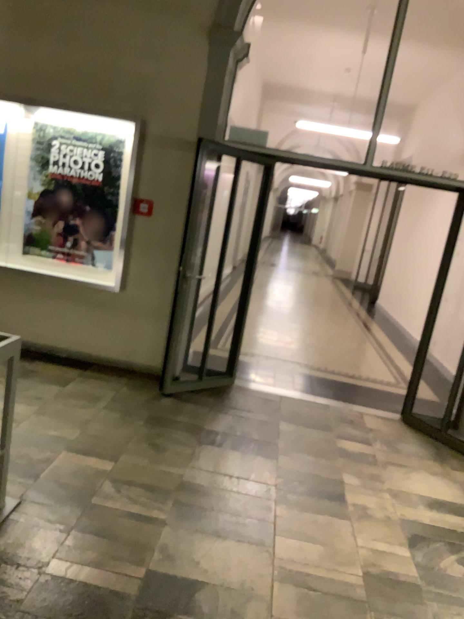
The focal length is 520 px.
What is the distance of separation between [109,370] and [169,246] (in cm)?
125

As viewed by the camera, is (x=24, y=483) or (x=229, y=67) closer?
(x=24, y=483)

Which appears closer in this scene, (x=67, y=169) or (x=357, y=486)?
(x=357, y=486)

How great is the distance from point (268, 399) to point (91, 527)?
7.83ft

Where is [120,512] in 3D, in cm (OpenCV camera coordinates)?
(-58, 110, 271)

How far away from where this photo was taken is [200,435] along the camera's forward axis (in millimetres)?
3785

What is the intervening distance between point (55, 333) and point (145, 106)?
2201 millimetres

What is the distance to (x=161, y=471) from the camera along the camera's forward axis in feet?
10.5

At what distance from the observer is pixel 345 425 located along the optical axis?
4.39m

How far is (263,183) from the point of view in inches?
188

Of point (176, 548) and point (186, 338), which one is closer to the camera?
point (176, 548)

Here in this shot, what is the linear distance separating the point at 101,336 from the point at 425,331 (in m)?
2.92

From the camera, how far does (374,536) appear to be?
2906 millimetres

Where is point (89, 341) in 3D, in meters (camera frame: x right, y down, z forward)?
(-1.32, 0.35, 4.82)

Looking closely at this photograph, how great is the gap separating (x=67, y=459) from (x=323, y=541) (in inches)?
61.1

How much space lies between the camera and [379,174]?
4.58 m

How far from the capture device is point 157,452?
3.43 metres

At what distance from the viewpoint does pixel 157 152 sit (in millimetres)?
4445

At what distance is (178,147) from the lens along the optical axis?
4.44 m

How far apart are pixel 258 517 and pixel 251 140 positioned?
11.1 ft

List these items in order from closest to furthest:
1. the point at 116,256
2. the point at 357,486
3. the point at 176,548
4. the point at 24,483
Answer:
1. the point at 176,548
2. the point at 24,483
3. the point at 357,486
4. the point at 116,256

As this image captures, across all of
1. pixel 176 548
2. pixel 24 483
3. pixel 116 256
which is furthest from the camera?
pixel 116 256

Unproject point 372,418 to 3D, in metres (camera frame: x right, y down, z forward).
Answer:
(1.26, 1.03, 4.64)
